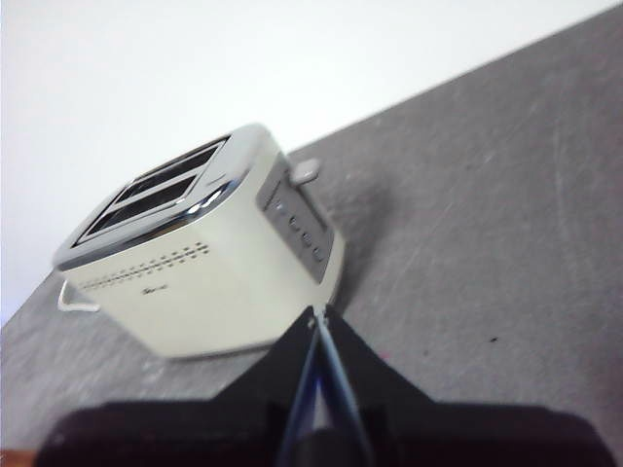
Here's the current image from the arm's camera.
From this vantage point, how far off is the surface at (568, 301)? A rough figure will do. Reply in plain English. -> The camera is 32 centimetres from the surface at (568, 301).
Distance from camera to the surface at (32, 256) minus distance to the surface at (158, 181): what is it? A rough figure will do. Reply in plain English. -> Depth difference is 75 centimetres.
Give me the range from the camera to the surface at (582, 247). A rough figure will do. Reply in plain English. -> The depth is 35 centimetres.
